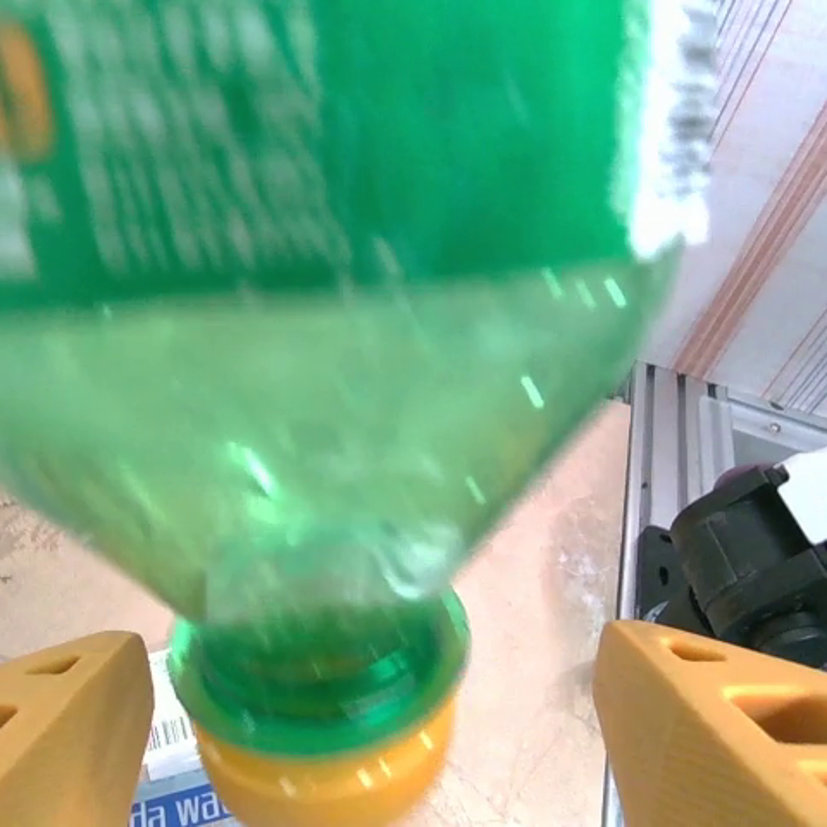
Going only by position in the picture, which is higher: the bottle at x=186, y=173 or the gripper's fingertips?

the bottle at x=186, y=173

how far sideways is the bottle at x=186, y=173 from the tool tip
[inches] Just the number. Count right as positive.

-0.6

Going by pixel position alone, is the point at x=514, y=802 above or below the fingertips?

below

